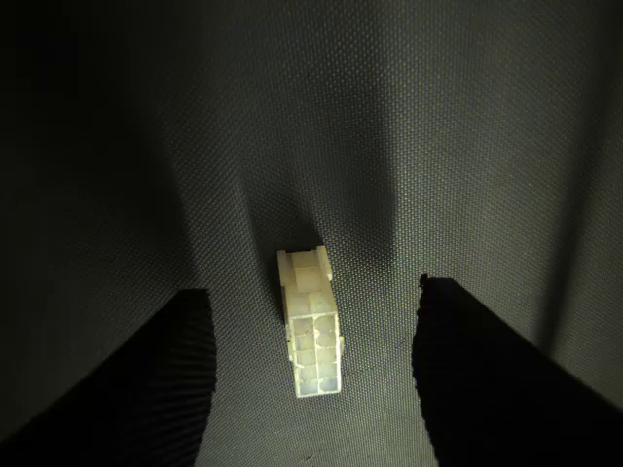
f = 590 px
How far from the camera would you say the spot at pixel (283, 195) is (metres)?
Its depth is about 0.130 m.
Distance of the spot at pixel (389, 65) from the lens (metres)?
It's 0.119 m away.
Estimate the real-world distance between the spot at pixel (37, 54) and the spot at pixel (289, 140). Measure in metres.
That's roughly 0.050 m.
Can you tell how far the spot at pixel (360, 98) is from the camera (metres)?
Its depth is about 0.122 m.
